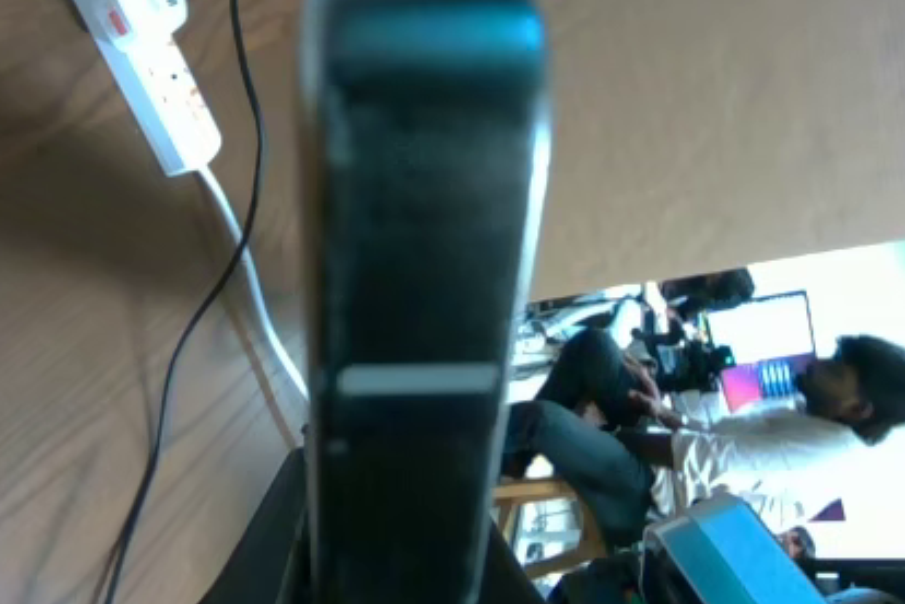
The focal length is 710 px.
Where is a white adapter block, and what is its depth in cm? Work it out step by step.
Position in the image: (132, 14)
Endpoints: (101, 53), (186, 8)
Size in the image = sqrt((186 - 101)^2 + (53 - 8)^2) = 96 px
True size: about 7.1 cm
Depth = focal length * true size / size in the image = 710 * 7.1 / 96 = 52.5 cm
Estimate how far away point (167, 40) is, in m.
0.558
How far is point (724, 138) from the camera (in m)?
0.815
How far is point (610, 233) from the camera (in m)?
0.918
